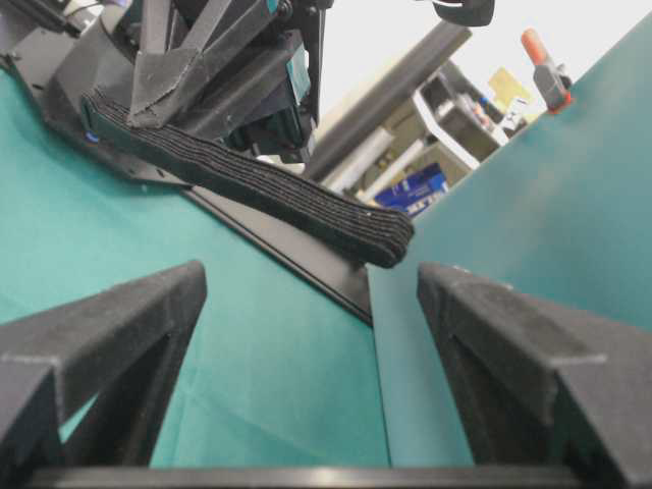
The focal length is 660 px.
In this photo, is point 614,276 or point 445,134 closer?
point 614,276

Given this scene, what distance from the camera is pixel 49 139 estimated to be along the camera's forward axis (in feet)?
1.932

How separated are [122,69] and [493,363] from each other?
556 millimetres

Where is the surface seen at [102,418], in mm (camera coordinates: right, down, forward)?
(-40, 30, 120)

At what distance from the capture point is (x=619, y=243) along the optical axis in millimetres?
563

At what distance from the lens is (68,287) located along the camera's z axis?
48.0cm

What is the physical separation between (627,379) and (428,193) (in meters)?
2.809

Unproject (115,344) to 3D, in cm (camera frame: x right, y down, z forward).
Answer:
(-3.2, 1.4, 10.0)

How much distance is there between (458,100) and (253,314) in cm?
181.3

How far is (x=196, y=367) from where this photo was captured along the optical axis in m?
0.518

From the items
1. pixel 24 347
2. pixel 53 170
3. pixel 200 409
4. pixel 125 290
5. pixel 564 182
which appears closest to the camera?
pixel 24 347

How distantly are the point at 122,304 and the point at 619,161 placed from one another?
611 mm

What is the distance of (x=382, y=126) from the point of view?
2.369 m

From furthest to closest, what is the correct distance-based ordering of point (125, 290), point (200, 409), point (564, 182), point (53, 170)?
point (564, 182), point (53, 170), point (200, 409), point (125, 290)

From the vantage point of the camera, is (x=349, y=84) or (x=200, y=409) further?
(x=349, y=84)

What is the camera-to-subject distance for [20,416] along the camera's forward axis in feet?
0.250

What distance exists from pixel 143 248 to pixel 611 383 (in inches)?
20.90

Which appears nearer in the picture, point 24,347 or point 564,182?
point 24,347

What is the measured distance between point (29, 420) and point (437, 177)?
281.4 centimetres

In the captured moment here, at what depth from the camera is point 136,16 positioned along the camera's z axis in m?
0.598

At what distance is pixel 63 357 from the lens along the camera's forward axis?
8.7 centimetres

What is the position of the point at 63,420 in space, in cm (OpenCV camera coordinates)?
(-3.3, 2.1, 8.4)

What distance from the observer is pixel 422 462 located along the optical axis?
1.904 feet
